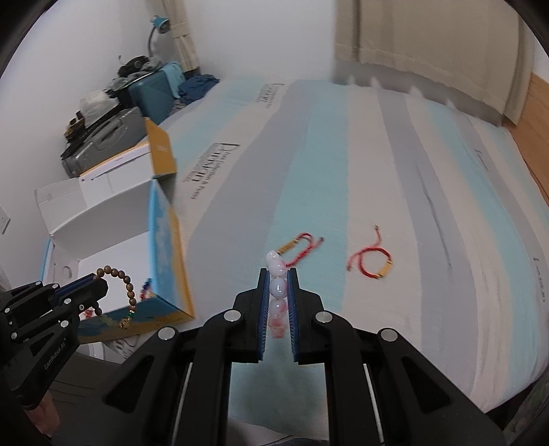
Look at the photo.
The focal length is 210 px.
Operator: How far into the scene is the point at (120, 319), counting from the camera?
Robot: I'd estimate 20.9 centimeters.
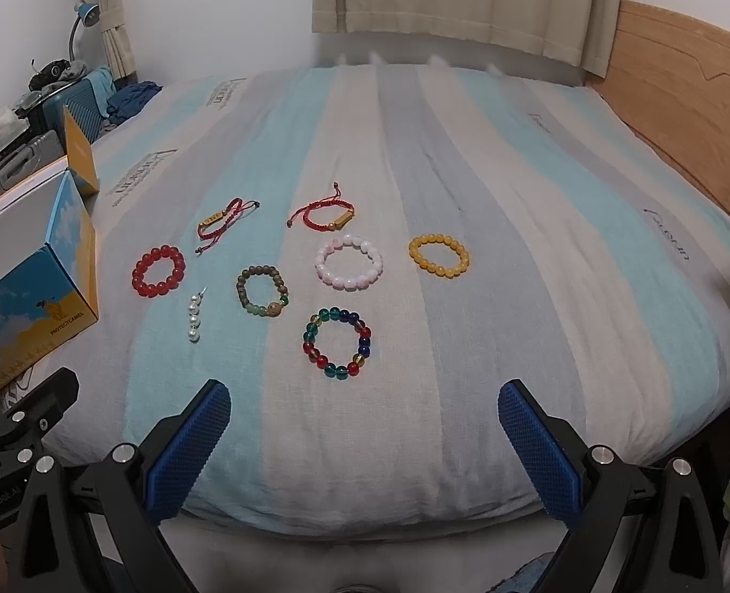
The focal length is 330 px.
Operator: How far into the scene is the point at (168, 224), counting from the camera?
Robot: I'd estimate 39.9 centimeters.
